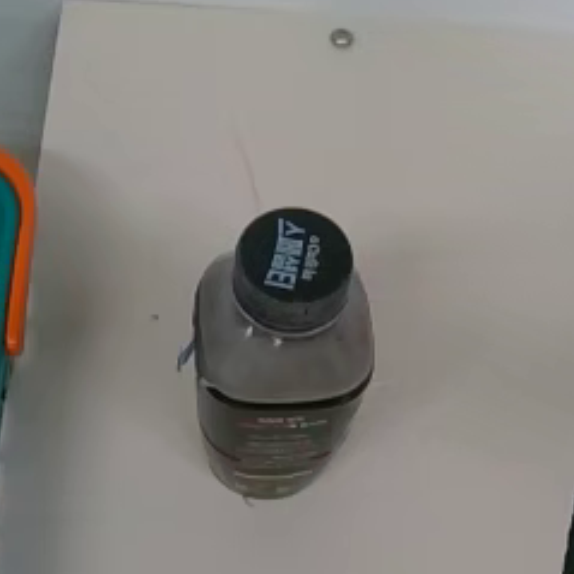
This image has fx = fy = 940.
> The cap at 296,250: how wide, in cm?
3.9 cm
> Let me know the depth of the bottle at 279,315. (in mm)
308 mm
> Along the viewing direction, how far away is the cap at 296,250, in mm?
310 mm
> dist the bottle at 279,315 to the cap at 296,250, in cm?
2.2 cm
